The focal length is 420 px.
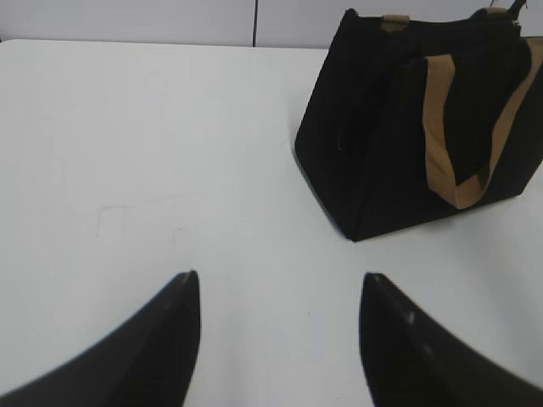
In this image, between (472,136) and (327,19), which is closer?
(472,136)

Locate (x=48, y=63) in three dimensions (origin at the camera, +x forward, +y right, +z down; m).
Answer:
(0.628, -0.337, -0.193)

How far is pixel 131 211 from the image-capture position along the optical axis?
446 millimetres

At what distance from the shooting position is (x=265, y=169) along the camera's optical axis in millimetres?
503

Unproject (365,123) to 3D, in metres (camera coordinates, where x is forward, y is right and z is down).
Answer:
(0.362, 0.079, -0.060)

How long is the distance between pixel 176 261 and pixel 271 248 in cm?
9.4

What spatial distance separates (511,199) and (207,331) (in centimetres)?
37.3

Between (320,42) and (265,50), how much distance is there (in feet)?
0.30

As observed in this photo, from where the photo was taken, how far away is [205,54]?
2.220ft

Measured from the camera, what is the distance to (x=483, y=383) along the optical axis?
0.07 m

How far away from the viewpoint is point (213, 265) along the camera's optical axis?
1.336 ft

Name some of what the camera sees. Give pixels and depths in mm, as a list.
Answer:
- tan strap handle [436,127]: 346 mm

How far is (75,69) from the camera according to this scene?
24.41 inches

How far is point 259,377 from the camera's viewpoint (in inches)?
13.33

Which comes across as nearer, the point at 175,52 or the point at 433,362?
the point at 433,362

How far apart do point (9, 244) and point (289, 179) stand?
296 millimetres

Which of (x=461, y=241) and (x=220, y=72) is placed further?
(x=220, y=72)

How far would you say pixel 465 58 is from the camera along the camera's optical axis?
31.8 cm
